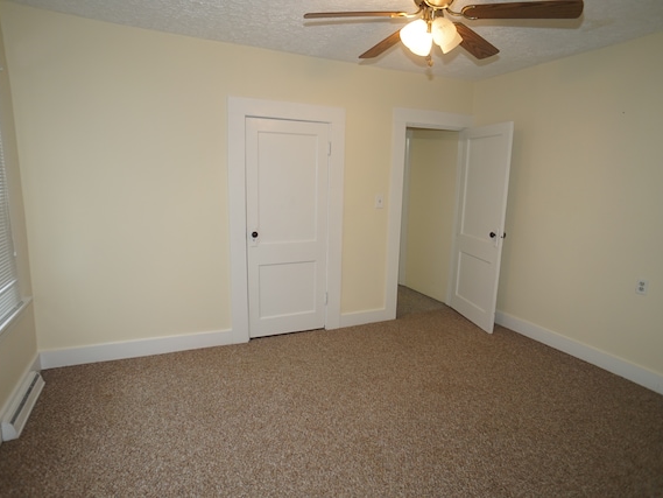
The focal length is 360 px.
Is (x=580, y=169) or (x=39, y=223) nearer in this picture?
(x=39, y=223)

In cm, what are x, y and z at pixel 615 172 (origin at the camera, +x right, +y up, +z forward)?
(217, 59, 275)

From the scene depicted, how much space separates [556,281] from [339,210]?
6.72 feet

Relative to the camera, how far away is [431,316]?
3939 mm

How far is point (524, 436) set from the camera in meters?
2.08

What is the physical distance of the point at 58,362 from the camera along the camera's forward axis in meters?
2.68

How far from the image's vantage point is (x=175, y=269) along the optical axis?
292cm

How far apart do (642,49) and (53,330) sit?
4746 millimetres

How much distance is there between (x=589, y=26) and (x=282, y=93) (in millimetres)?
2218

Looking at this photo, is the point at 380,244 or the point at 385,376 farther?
the point at 380,244

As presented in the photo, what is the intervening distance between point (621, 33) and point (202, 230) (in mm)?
3389

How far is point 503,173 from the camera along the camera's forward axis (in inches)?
130

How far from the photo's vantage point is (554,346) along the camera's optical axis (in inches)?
127

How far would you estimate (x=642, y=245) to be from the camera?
2625 millimetres

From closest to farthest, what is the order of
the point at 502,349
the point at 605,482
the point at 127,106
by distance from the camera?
the point at 605,482 → the point at 127,106 → the point at 502,349

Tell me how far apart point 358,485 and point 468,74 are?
3.56 m

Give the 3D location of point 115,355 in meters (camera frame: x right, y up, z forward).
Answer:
(-1.72, -0.84, 2.82)

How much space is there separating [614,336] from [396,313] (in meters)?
1.90

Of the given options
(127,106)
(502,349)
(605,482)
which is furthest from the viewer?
(502,349)

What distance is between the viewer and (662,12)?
7.16 ft

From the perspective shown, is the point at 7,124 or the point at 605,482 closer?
the point at 605,482

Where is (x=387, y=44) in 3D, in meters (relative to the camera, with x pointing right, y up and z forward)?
(0.32, 1.16, 2.03)

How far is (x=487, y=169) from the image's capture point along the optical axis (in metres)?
3.53
